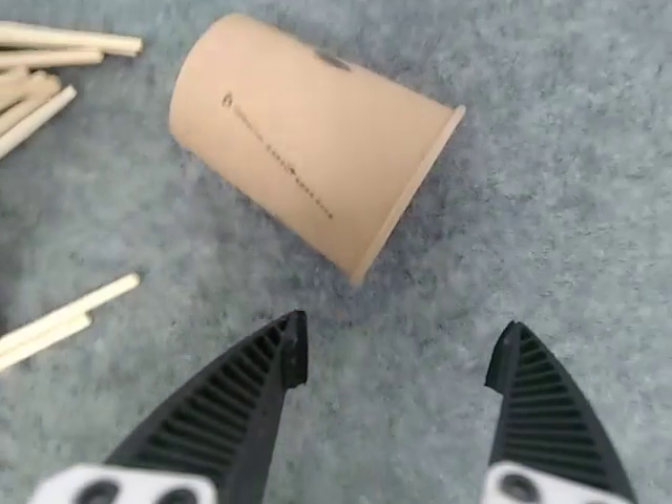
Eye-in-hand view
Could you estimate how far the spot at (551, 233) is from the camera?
21.4 cm.
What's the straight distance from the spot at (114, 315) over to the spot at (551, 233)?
19.2 cm.
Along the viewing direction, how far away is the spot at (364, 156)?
14.2 cm.
